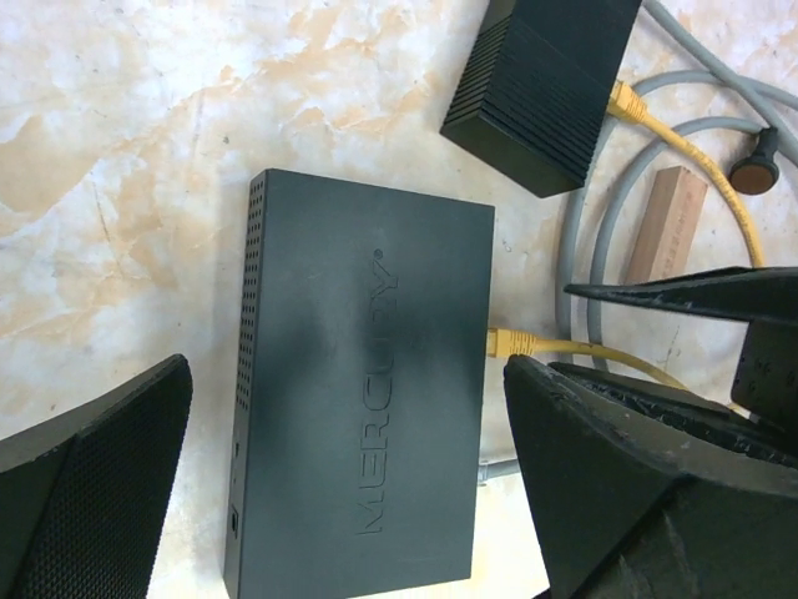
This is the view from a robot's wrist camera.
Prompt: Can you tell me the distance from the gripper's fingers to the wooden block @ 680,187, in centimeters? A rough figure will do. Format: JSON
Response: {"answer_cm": 24}

